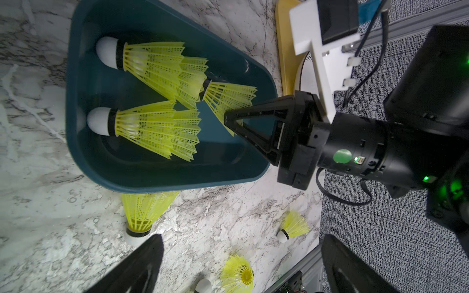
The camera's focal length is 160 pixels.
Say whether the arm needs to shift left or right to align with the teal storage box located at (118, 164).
left
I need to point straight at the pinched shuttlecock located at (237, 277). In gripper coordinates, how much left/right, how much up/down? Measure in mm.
4 millimetres left, 268 millimetres down
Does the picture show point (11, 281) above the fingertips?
nope
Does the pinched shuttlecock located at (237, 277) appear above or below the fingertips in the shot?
below
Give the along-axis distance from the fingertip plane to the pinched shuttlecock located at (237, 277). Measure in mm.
about 119 millimetres
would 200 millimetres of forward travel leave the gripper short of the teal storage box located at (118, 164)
nope
